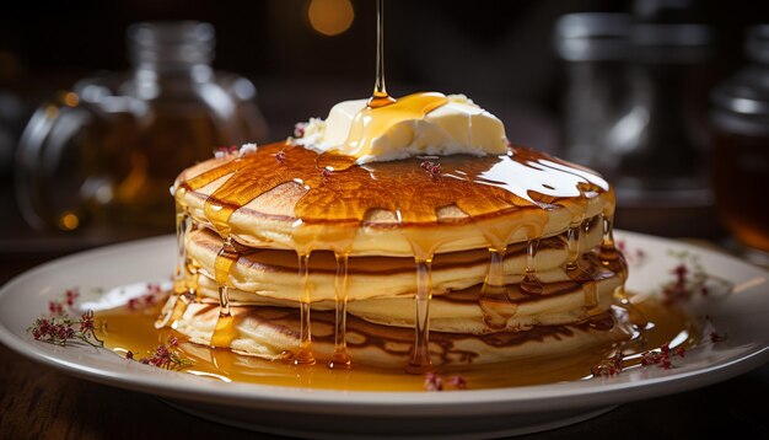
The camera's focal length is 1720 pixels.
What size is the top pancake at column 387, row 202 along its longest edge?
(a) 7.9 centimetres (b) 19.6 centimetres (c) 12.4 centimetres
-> c
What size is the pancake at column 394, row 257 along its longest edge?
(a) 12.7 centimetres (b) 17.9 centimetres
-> a
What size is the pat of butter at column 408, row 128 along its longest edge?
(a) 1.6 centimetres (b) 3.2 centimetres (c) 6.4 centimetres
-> c
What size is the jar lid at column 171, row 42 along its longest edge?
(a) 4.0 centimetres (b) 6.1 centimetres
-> a
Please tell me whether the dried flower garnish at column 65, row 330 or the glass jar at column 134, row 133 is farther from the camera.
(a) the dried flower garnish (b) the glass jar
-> b
